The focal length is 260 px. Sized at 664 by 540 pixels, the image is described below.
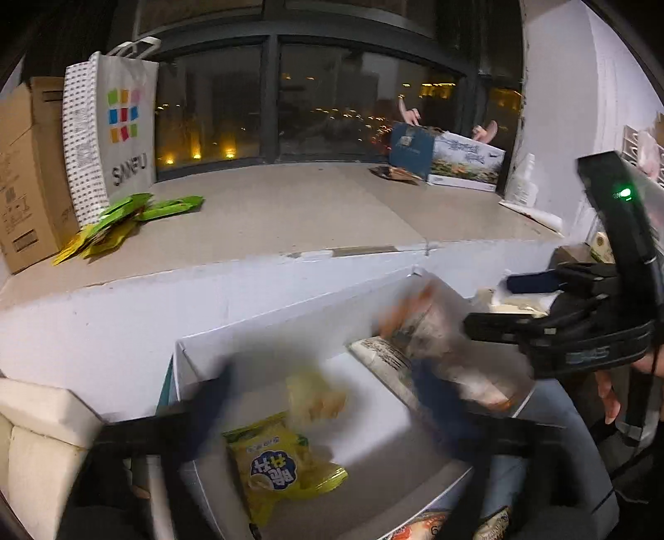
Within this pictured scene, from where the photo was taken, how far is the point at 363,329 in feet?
1.03

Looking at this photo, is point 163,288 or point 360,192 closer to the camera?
point 163,288

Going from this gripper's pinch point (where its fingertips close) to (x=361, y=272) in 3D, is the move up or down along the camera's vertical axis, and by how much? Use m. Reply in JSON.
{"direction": "up", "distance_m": 0.055}

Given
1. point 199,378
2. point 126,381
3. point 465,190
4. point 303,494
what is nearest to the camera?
point 303,494

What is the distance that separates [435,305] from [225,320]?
268mm

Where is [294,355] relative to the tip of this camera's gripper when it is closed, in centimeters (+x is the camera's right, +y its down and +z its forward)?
(-3.6, 4.0, 14.6)

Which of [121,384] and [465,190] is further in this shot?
[465,190]

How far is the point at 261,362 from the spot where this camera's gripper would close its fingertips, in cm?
15.0

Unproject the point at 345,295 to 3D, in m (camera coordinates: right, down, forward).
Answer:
(0.019, 0.008, 0.268)

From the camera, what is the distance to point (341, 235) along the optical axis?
1.095ft

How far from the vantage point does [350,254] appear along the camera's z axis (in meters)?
0.31

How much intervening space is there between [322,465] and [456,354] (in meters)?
0.16

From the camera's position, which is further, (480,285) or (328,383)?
(480,285)

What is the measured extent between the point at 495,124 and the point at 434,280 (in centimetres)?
68.9

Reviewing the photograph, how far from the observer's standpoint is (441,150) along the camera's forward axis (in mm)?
547

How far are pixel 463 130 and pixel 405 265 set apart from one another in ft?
2.64

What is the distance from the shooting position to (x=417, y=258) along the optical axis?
1.124ft

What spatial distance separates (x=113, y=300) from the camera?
24.8cm

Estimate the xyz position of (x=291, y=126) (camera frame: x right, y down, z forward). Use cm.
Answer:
(-10.7, -48.9, 65.6)

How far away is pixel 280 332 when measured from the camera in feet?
0.80

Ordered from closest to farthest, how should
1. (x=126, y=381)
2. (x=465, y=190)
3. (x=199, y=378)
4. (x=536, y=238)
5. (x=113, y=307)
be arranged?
(x=199, y=378) → (x=113, y=307) → (x=126, y=381) → (x=536, y=238) → (x=465, y=190)

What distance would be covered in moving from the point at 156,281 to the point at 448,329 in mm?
345

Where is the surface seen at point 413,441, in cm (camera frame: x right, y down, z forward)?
(9.5, 16.8, 23.3)

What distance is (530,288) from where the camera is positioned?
0.517ft

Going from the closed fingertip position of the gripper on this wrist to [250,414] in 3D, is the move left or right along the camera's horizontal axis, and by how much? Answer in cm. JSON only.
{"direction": "left", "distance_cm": 8.6}

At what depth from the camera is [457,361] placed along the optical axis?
0.22 meters

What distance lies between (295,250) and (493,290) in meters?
0.29
